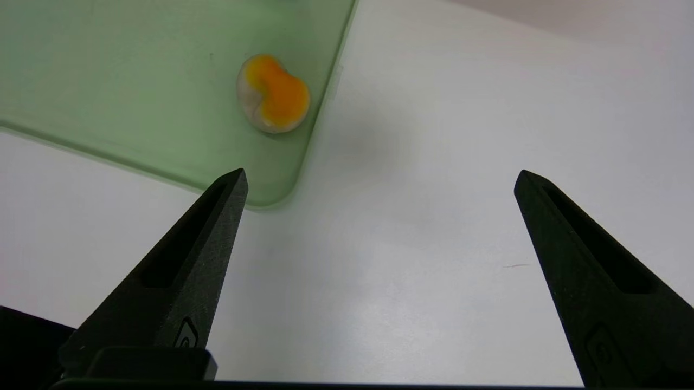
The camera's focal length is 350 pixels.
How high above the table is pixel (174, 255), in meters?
It's 0.217 metres up.

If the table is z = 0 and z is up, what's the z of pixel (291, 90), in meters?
It's 0.043 metres up.

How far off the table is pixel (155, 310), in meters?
Its height is 0.232 metres.

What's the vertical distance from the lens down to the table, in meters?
It's 0.301 metres up.

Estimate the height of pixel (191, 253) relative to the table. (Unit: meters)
Its height is 0.218 metres.

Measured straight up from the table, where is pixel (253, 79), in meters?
It's 0.044 metres up.

